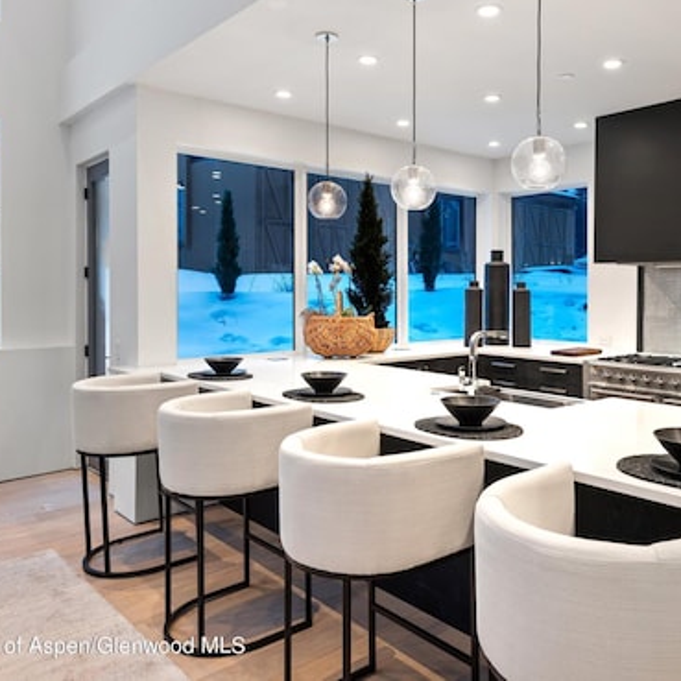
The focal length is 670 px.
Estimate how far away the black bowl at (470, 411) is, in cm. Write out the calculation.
Edge pixels: (441, 399), (500, 402)
Real span: about 19.4 cm
Span in pixels = sqrt((500 - 441)^2 + (402 - 399)^2) = 59 px
Depth = focal length * real span / span in pixels = 670 * 19.4 / 59 = 220.3 cm
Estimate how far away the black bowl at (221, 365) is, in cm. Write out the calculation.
Edge pixels: (204, 360), (242, 358)
Real span: about 20.2 cm
Span in pixels = sqrt((242 - 204)^2 + (360 - 358)^2) = 38 px
Depth = focal length * real span / span in pixels = 670 * 20.2 / 38 = 356.2 cm
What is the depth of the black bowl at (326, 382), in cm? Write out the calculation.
Edge pixels: (301, 375), (346, 375)
Real span: about 19.4 cm
Span in pixels = 346 - 301 = 45 px
Depth = focal length * real span / span in pixels = 670 * 19.4 / 45 = 288.8 cm
